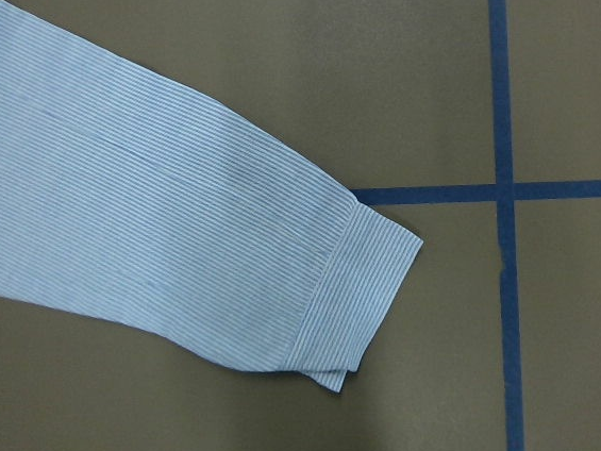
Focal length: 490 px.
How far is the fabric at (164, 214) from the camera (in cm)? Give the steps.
Actual size ≈ 14.5 cm
Edge pixels: (115, 320), (216, 102)
Size in the image = √((216 - 115)² + (320 - 102)²) = 240 px
Depth = focal length · actual size / size in the image = 490 · 14.5 / 240 = 29.6 cm
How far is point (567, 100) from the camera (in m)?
0.284
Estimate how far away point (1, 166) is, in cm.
30.6
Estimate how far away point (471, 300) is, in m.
0.283
